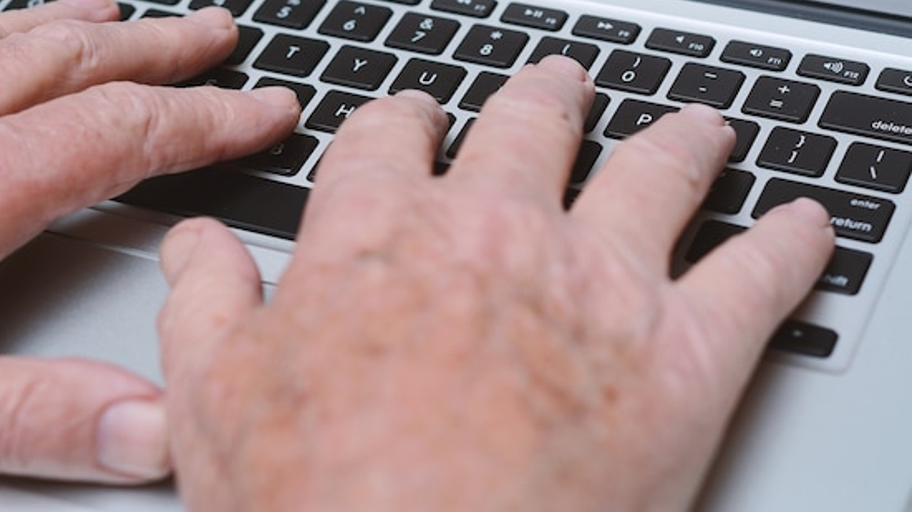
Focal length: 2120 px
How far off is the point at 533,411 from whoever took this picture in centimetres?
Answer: 43 cm
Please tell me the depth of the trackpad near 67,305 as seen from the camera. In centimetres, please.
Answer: 52 cm
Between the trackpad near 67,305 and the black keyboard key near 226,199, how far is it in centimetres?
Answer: 5 cm
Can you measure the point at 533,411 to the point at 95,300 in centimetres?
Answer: 14 cm
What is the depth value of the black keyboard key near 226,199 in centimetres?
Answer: 55 cm
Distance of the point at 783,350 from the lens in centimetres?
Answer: 49 cm
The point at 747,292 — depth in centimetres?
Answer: 48 cm
